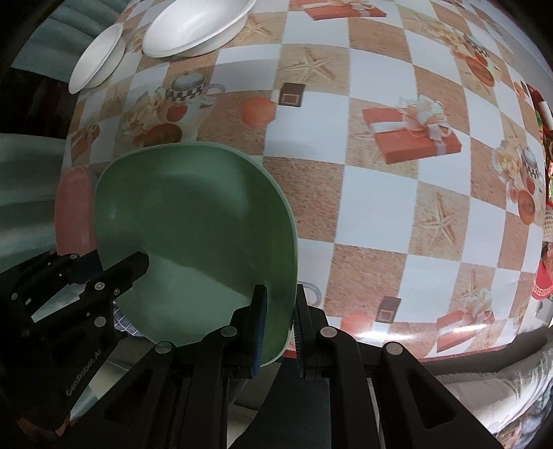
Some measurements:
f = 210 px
When you look at this photo, can you tell me which of the two, the surface at [439, 242] or the surface at [125, 151], is positioned farther away from the camera that took it?
surface at [125, 151]
Which of the surface at [312, 132] and the surface at [163, 135] is at the front, depth-wise?
surface at [312, 132]
How far apart are the surface at [390, 162] and the surface at [451, 183] in real space, point to point? (in inches) Just the number.
3.1
What is the Euclidean distance between the surface at [125, 151] and the surface at [312, 132]? (in inches) Just the number.
10.0
Estimate the distance from the camera to the surface at [390, 162]. (in inches) Just the number.
6.9
Tell which is farther away: the surface at [451, 183] or the surface at [369, 371].
surface at [451, 183]
In three-dimensional space, how far apart are the surface at [163, 135] and the surface at [369, 371]? (in inches) Just the number.
11.4
